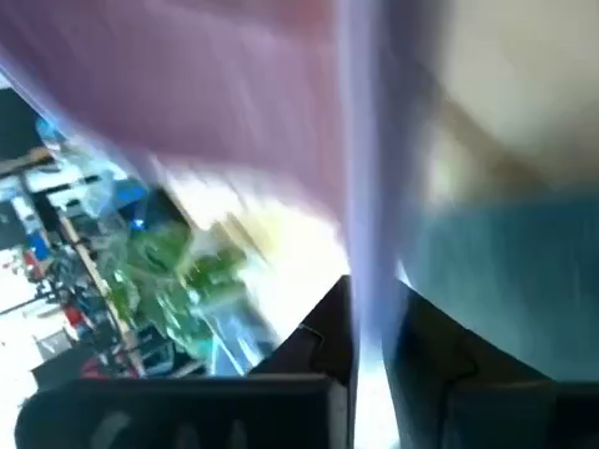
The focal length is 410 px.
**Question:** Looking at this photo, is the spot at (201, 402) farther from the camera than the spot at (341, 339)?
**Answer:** no

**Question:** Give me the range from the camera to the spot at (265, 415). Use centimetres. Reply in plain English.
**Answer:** Roughly 3.5 centimetres.

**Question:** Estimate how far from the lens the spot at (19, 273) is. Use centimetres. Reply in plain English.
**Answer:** The depth is 338.9 centimetres.

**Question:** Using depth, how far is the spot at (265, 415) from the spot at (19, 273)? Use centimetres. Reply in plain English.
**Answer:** Roughly 402.4 centimetres.

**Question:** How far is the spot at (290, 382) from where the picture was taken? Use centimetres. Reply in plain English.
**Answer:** It's 3.6 centimetres away.

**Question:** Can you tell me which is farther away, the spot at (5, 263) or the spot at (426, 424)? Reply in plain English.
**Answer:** The spot at (5, 263) is further away.

